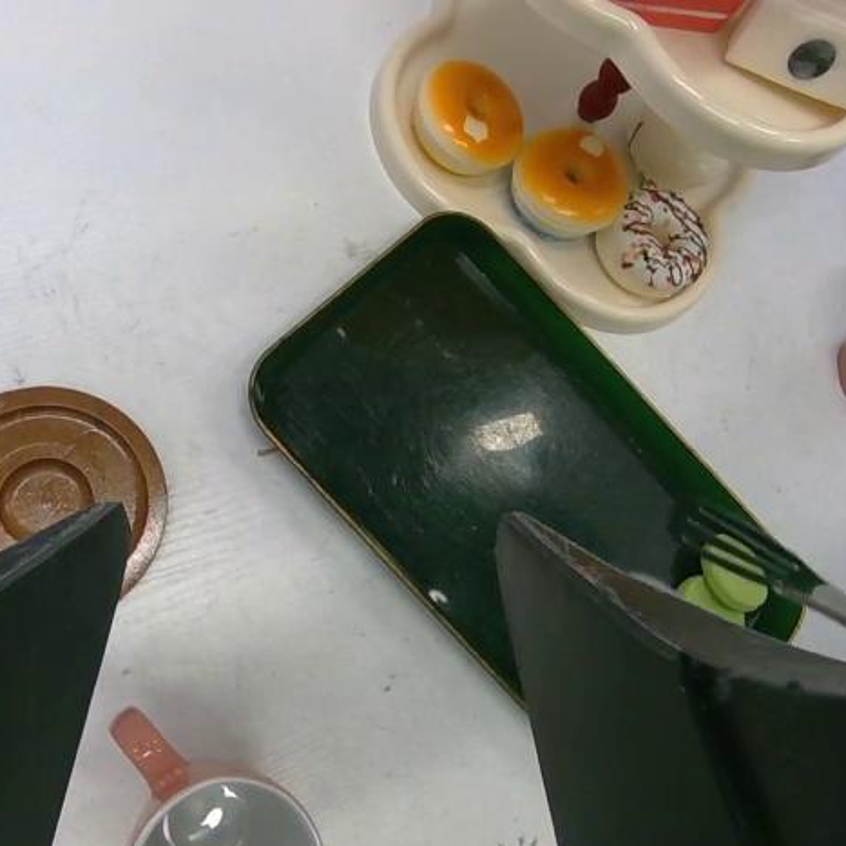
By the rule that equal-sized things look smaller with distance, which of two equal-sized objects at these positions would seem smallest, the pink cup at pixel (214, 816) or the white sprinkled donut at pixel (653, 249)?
the white sprinkled donut
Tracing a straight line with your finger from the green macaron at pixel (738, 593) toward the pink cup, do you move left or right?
left
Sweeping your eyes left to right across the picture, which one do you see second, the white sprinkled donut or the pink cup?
the white sprinkled donut
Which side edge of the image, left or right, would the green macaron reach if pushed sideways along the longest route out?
left
